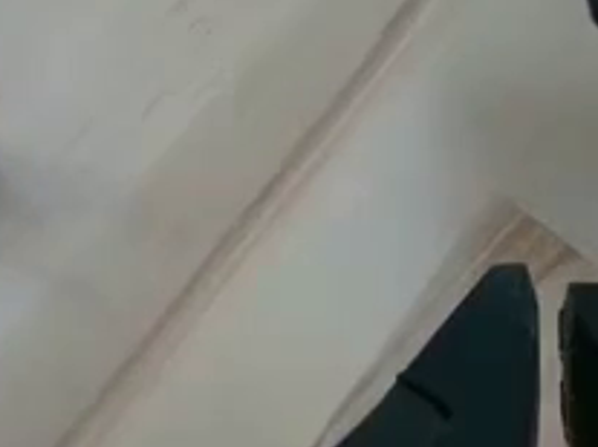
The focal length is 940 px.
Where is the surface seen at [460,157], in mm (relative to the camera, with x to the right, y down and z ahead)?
(52, -21, 293)

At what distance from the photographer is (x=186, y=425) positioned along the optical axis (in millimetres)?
273

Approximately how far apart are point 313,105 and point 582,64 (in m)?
0.09

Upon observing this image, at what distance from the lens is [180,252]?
28.4 cm

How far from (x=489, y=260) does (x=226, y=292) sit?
3.11 inches

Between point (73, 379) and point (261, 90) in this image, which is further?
point (261, 90)

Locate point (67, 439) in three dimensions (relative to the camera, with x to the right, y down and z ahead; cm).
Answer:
(-6.0, 5.7, 27.2)

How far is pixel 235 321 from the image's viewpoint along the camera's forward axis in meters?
0.28

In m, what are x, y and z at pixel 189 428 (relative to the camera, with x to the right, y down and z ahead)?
(-0.029, 0.056, 0.273)

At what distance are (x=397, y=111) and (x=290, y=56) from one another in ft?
0.12

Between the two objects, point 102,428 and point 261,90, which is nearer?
point 102,428

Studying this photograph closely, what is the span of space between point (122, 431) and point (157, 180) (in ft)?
0.23

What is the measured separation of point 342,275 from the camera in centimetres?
28.3

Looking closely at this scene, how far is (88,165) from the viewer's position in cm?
28.9

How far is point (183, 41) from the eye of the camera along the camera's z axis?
0.981 feet

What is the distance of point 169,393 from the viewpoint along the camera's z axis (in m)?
0.28

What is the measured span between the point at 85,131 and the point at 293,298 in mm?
79

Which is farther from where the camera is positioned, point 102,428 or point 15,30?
point 15,30

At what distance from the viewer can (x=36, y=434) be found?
0.27 m

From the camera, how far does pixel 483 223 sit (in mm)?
288
